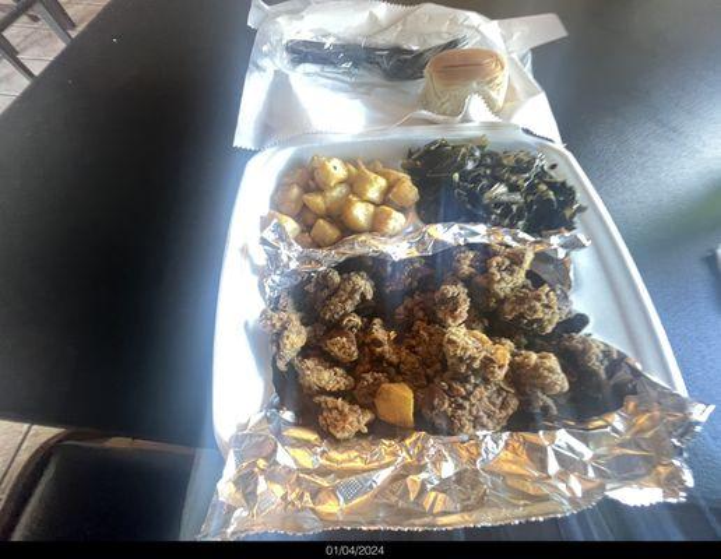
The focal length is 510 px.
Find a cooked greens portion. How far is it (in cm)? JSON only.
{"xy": [491, 187], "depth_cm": 31.2}
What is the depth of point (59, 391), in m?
0.242
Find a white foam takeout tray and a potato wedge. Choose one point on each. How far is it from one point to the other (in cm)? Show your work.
White foam takeout tray: at (590, 266), depth ≈ 28.7 cm
Potato wedge: at (396, 404), depth ≈ 23.9 cm
Gap in the image plane ≈ 13.1 cm
Depth gap = 28.7 - 23.9 = 4.8 cm
Distance = sqrt(gap in the image plane^2 + depth gap^2) = sqrt(13.1^2 + 4.8^2) = 14.0 cm
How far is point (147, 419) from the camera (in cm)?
23.6
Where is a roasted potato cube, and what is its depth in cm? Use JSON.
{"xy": [369, 185], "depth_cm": 31.6}
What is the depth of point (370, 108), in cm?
37.9
